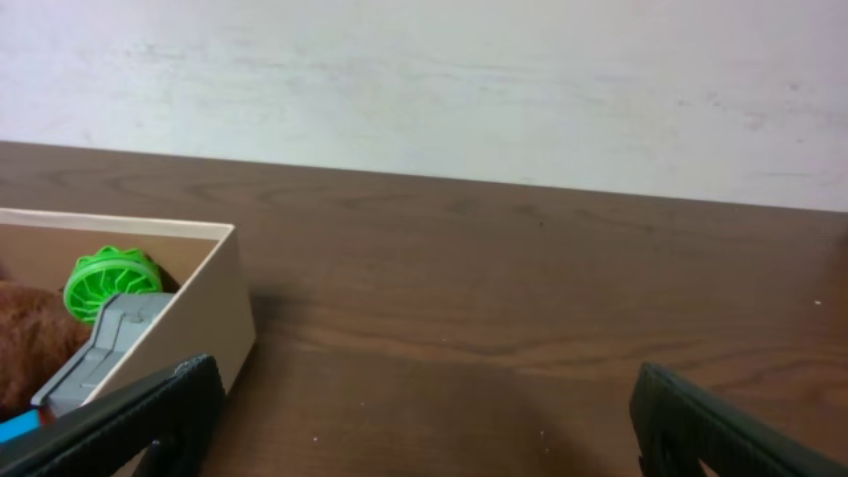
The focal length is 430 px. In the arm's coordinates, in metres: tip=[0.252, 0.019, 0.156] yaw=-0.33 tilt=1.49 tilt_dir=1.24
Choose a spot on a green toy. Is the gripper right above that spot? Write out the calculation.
Green toy: pixel (115, 270)
Spot straight below the gripper: below the picture
Error right in the picture ≈ -0.188 m
Error up in the picture ≈ 0.150 m
Picture right, in the arm's axes = (cos(yaw), sin(yaw)) = (cos(-0.33), sin(-0.33)) = (0.946, -0.324)
Picture up, in the arm's axes = (-sin(yaw), cos(yaw)) = (0.324, 0.946)
Move = error right × picture right + error up × picture up = -0.188 × (0.946, -0.324) + 0.150 × (0.324, 0.946) = (-0.129, 0.203) m
New position = tip + move = (0.252, 0.019) + (-0.129, 0.203) = (0.123, 0.222) m
Length of the move = √((-0.129)² + 0.203²) = 0.241 m
Lined up (within 0.02 m)? 0.241 ≥ 0.02, so no
